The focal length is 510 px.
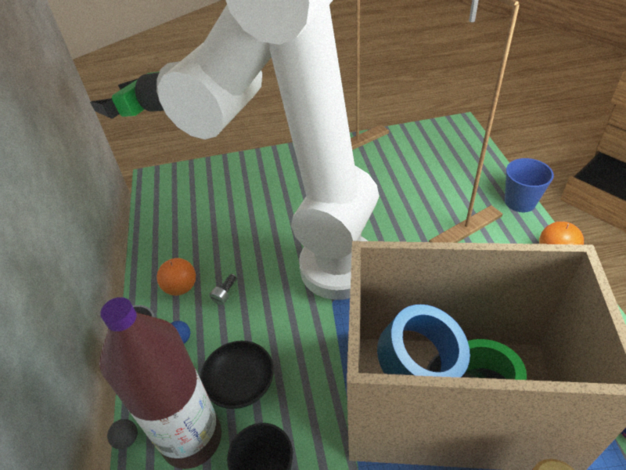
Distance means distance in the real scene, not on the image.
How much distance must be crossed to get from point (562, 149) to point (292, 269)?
5.783 feet

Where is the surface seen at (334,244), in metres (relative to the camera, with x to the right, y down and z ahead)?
(0.033, 0.015, 0.776)

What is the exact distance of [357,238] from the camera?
767 mm

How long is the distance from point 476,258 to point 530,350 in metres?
0.230

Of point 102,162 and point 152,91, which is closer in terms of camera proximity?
point 152,91

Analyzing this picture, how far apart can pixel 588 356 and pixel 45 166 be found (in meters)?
0.783

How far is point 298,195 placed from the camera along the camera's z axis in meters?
1.061

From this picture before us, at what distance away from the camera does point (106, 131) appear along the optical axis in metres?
2.522

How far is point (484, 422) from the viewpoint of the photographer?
567 millimetres

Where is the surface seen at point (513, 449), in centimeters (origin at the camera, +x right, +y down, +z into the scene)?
(24.3, 25.9, 61.4)

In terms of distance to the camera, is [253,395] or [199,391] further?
[253,395]

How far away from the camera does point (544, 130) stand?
2.309 meters

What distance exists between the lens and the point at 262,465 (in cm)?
68.4

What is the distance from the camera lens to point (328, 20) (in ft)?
1.932

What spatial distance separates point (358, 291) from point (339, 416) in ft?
0.754

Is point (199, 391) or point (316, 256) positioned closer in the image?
point (199, 391)

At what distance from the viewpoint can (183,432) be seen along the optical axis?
61.7 centimetres
